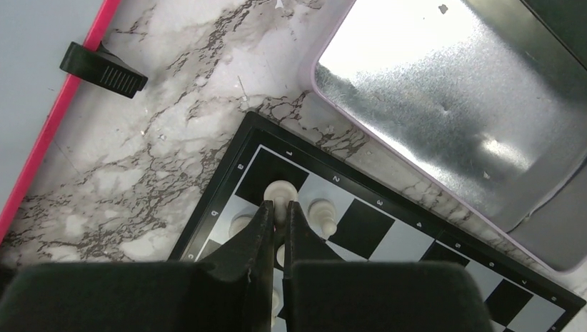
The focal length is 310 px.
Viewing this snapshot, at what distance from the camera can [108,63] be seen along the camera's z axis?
13.9 cm

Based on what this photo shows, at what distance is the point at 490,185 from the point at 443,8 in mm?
118

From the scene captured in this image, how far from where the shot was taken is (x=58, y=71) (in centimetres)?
13.7

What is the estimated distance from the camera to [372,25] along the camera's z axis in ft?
0.562

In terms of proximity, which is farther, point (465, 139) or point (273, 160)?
point (465, 139)

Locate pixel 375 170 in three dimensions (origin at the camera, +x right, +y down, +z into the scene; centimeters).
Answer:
(5.2, 0.3, 19.8)

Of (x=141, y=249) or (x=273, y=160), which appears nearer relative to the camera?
(x=273, y=160)

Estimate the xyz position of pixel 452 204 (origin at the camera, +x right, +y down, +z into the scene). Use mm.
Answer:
(109, 27, 211)

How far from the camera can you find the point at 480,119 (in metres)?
0.192

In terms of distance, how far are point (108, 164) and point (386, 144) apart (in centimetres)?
16.7

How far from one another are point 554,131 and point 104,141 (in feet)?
0.921

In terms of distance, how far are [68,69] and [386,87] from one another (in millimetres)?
159

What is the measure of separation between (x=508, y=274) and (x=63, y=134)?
0.978 ft

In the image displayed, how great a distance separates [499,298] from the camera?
8.54 inches

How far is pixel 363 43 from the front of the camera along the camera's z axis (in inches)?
6.83

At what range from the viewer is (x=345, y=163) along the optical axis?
18.1 cm

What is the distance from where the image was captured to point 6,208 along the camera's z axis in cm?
15.6

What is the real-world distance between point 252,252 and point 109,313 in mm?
55

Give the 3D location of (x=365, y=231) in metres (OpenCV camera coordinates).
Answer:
(0.045, 0.041, 0.191)

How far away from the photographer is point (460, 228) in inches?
8.52
